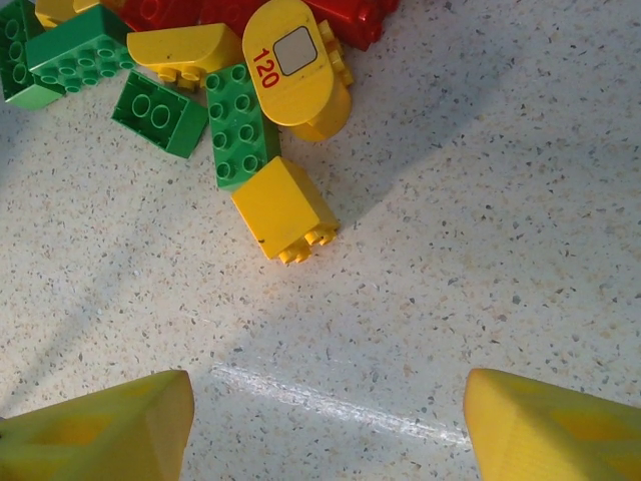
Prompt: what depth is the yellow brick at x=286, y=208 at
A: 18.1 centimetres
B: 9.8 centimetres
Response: A

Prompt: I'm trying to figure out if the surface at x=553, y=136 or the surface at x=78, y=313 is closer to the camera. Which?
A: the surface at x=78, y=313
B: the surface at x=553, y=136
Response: B

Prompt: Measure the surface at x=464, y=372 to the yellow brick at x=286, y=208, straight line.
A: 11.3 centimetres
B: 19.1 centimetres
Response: A

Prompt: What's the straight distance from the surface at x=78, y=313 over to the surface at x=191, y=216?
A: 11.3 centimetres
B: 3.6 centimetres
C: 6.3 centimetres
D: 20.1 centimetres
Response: A

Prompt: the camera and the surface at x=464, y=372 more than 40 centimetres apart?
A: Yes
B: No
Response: B

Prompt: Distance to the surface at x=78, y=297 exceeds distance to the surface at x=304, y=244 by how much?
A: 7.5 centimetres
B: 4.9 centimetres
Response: A

